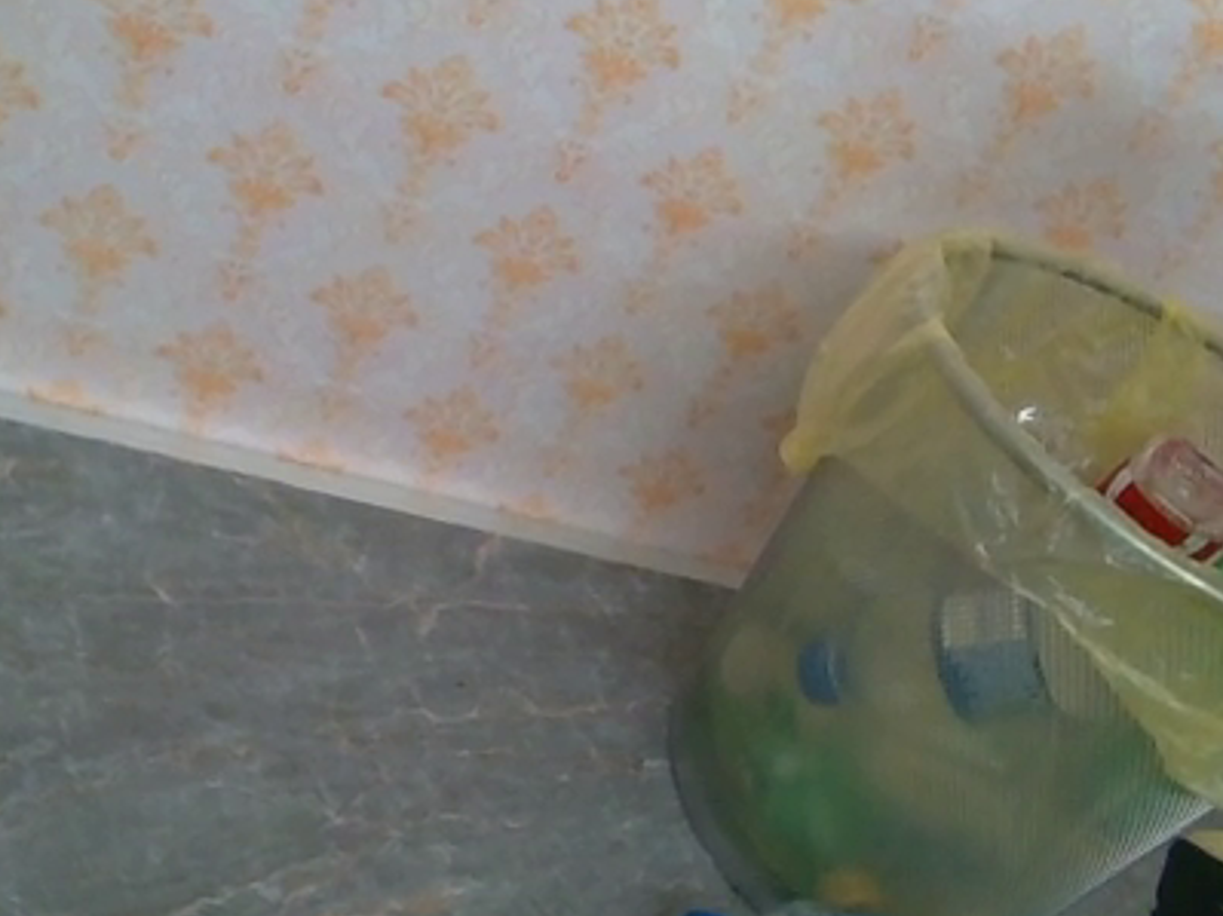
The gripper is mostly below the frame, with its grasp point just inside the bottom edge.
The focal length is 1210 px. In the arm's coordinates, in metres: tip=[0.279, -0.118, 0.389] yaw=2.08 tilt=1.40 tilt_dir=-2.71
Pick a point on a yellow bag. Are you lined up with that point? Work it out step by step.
Yellow bag: pixel (878, 378)
Going straight down, the gripper lands: below the image
Error right in the image: about 0.195 m
Error up in the image: about 0.359 m
Image right, in the arm's axes = (cos(yaw), sin(yaw)) = (cos(2.08), sin(2.08)) = (-0.487, 0.873)
Image up, in the arm's axes = (-sin(yaw), cos(yaw)) = (-0.873, -0.487)
Move = error right * image right + error up * image up = 0.195 * (-0.487, 0.873) + 0.359 * (-0.873, -0.487) = (-0.408, -0.005) m
Goal = tip + move = (0.279, -0.118) + (-0.408, -0.005) = (-0.129, -0.123) m
Distance to move = sqrt((-0.408)^2 + (-0.005)^2) = 0.408 m
Lined up (within 0.02 m)? 0.408 >= 0.02, so no
